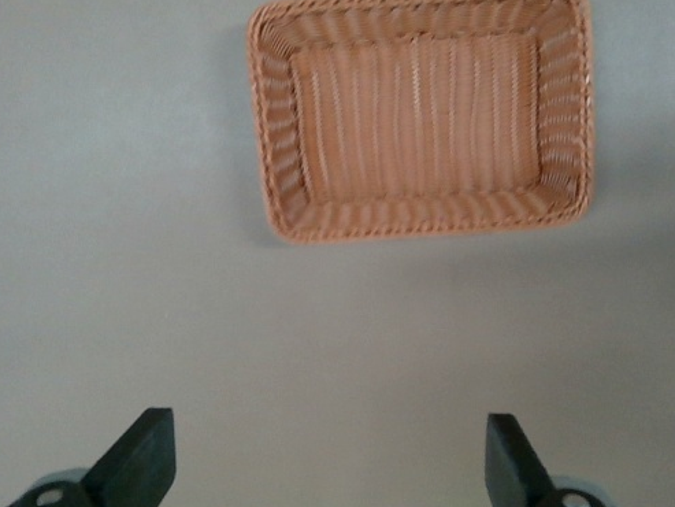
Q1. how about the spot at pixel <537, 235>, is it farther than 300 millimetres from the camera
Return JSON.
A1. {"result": true}

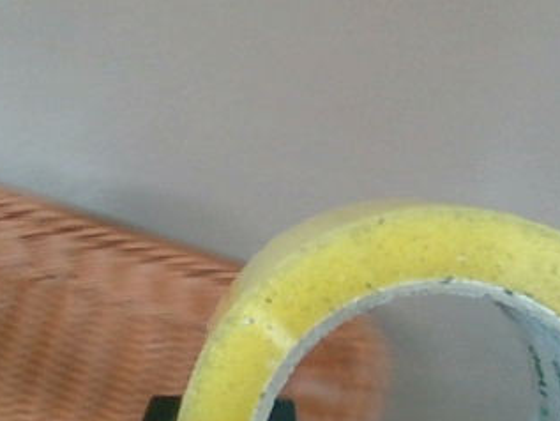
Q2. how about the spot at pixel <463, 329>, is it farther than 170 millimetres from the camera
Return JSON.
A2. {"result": true}

